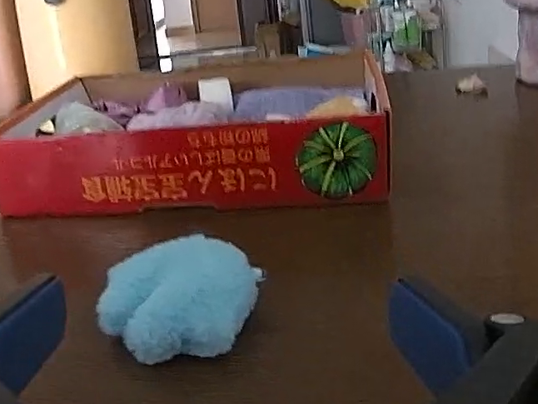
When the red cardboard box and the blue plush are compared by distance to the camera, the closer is the blue plush.
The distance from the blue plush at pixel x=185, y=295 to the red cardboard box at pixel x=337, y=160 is 17.3 cm.
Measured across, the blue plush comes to 8.5 cm.
